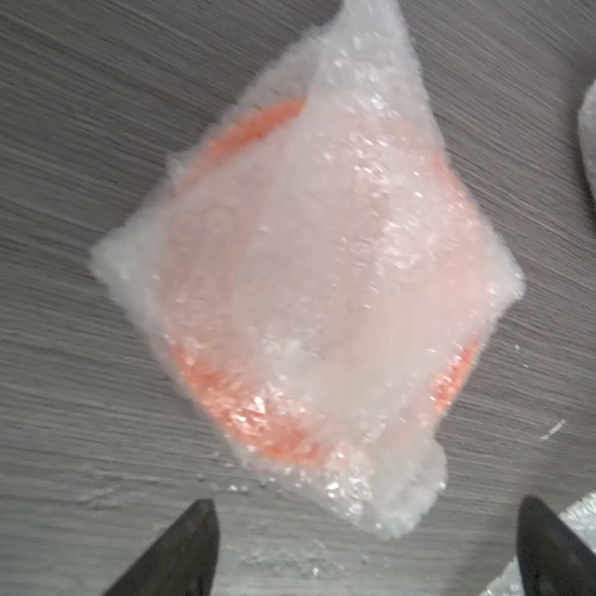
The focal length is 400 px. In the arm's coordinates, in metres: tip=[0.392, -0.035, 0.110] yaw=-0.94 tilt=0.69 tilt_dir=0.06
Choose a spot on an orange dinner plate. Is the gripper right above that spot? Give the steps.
Orange dinner plate: at (272, 430)
Going straight down, the gripper lands at: (290, 464)
Error right in the picture ≈ -0.006 m
Error up in the picture ≈ 0.012 m
Picture right, in the arm's axes = (cos(yaw), sin(yaw)) = (cos(-0.94), sin(-0.94)) = (0.590, -0.808)
Picture up, in the arm's axes = (-sin(yaw), cos(yaw)) = (0.808, 0.590)
Move = error right × picture right + error up × picture up = -0.006 × (0.590, -0.808) + 0.012 × (0.808, 0.590) = (0.006, 0.012) m
New position = tip + move = (0.392, -0.035) + (0.006, 0.012) = (0.398, -0.023) m
Distance to move = √(0.006² + 0.012²) = 0.013 m
Lined up (within 0.02 m)? 0.013 < 0.02, so yes
